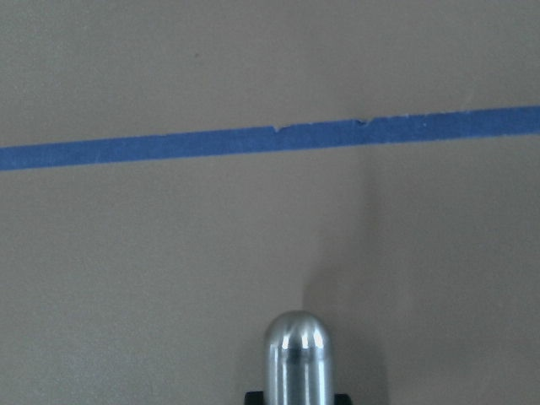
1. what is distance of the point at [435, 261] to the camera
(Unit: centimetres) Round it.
15cm.
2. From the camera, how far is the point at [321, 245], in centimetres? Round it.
16cm.
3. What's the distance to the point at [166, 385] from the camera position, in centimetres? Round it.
17cm.
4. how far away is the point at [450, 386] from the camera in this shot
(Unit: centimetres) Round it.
16cm.
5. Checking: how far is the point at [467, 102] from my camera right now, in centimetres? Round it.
14cm.
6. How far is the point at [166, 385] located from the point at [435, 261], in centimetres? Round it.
13cm.
